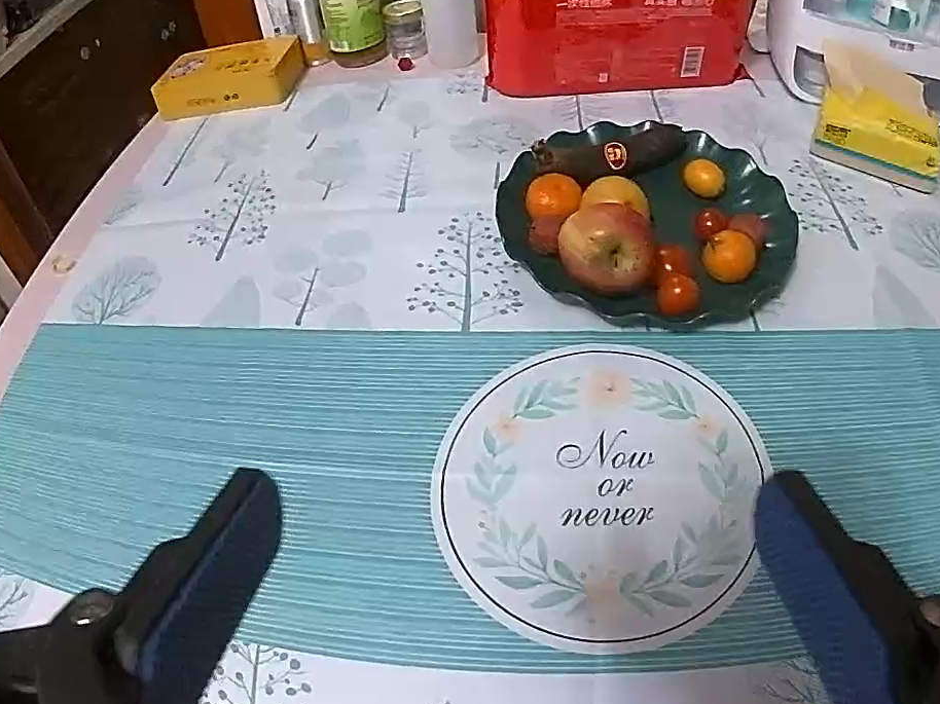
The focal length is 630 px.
The large apple at (608, 246) has a depth from the camera of 41 cm.
The sticker at (597, 482) has a depth from the camera of 36 cm.
The dark green plate at (751, 190) has a depth from the camera of 51 cm.
The yellow tissue pack at (876, 125) has a depth from the camera of 51 cm.
